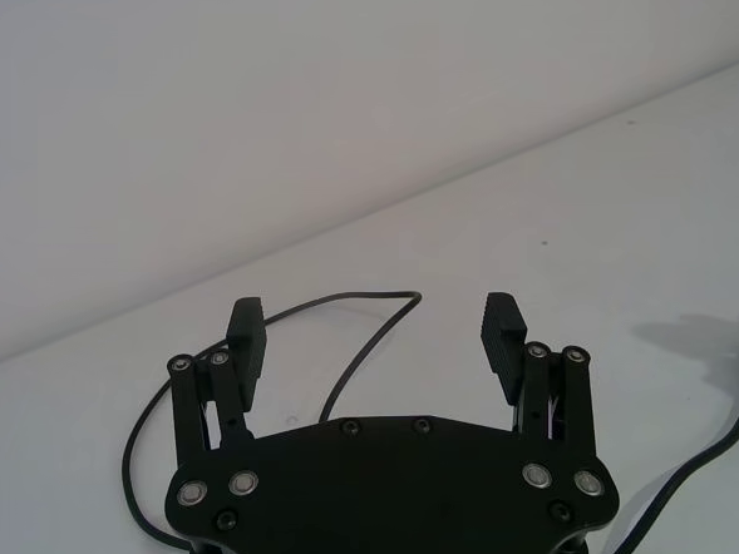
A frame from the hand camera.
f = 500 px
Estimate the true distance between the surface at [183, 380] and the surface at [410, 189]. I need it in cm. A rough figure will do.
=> about 48 centimeters
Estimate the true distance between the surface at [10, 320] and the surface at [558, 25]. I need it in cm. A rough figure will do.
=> about 65 centimeters
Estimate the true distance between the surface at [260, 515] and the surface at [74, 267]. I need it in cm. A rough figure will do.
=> about 46 centimeters
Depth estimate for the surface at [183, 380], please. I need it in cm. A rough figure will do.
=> about 14 centimeters
